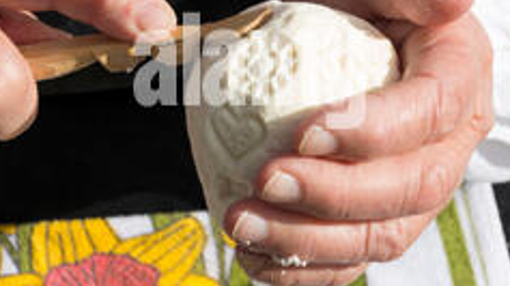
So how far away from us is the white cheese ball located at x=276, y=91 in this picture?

Approximately 39.7 cm.

